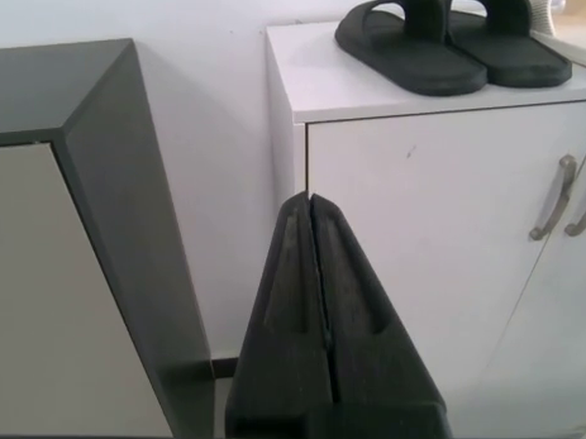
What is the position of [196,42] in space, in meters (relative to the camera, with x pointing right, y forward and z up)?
(-0.163, 0.701, 0.300)

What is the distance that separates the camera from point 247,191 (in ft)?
2.940

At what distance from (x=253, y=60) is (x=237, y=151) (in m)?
0.182

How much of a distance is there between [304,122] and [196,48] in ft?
1.191

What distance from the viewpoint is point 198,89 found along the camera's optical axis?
2.467 ft

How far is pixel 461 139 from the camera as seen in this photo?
1.577 ft

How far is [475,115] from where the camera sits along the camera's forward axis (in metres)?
0.463

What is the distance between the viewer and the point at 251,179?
2.876 feet

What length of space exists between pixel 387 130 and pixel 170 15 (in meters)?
0.438

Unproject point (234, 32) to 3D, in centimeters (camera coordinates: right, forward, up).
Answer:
(-9.8, 69.7, 31.4)

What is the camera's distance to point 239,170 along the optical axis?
86.2 cm

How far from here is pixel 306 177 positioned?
49.2 centimetres

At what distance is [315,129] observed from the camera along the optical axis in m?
0.458

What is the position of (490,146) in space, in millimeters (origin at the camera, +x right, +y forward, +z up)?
(227, 487, 84)

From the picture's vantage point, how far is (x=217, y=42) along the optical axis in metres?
0.705

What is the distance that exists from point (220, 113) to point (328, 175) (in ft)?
1.214

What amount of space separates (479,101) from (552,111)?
88mm
